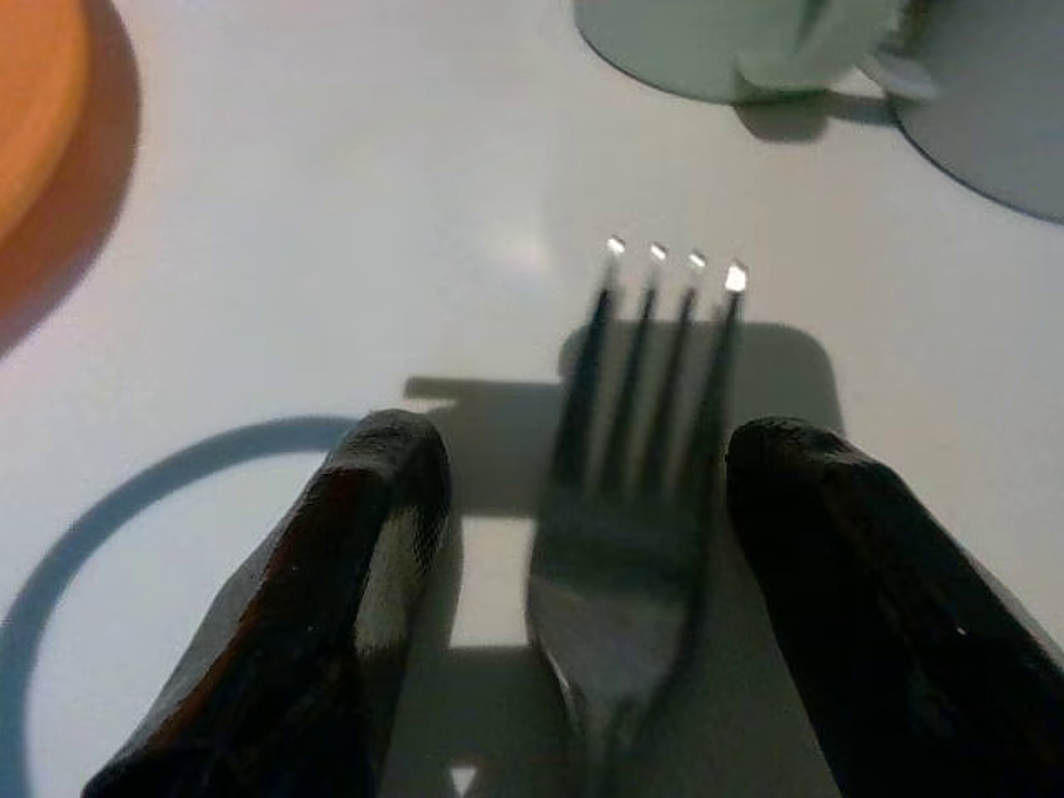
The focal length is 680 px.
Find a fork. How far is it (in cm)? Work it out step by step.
Pixel: (615, 574)
Edge pixels: (540, 511), (703, 536)
Apparent span = sqrt((703 - 540)**2 + (536 - 511)**2) = 165 px
Real span ~ 2.5 cm
Distance from the camera = focal length * real span / apparent span = 680 * 2.5 / 165 = 10.3 cm
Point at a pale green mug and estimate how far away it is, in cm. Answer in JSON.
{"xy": [722, 50], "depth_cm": 14.8}
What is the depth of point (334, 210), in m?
0.140
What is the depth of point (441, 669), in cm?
9.4
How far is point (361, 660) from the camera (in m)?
0.067
